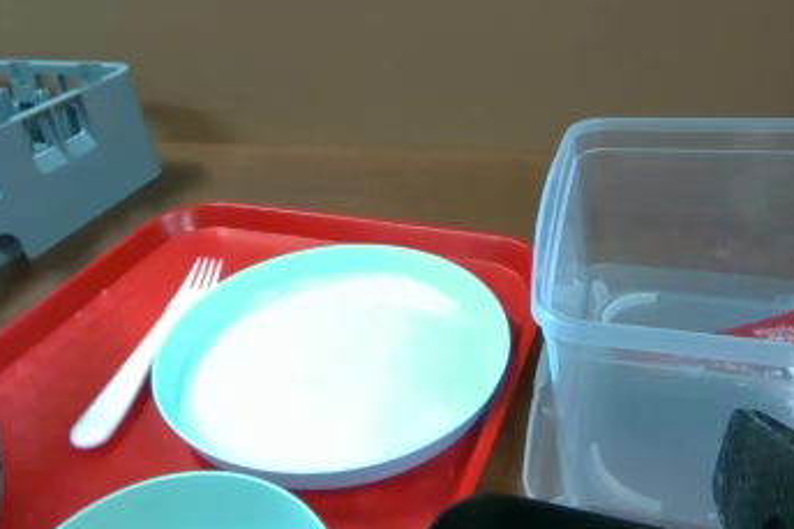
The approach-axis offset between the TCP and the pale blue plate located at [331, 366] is 0.24 meters.
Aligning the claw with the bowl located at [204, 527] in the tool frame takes 0.06 meters left and 0.17 meters down.
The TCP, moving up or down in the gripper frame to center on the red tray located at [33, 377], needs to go 0.21 meters down.
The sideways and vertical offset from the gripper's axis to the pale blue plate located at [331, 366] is 0.02 meters left and 0.19 meters down.
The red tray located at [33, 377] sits 0.38 meters from the gripper's fingertips.
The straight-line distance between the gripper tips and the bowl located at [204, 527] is 0.22 meters.
